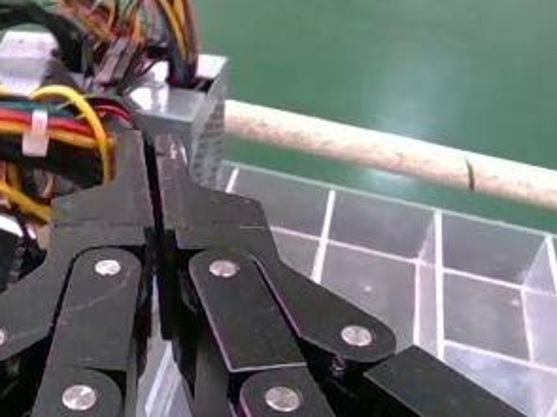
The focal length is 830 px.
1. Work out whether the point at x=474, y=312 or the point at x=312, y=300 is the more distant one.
The point at x=474, y=312 lies farther out.
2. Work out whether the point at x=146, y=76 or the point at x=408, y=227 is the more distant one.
The point at x=408, y=227 lies farther out.
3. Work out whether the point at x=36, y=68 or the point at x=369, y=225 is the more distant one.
The point at x=369, y=225 lies farther out.
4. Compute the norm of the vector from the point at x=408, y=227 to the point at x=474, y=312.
They're about 2.8 inches apart.
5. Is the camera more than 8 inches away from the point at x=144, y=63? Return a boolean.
True
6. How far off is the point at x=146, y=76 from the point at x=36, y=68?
Around 2.8 inches.
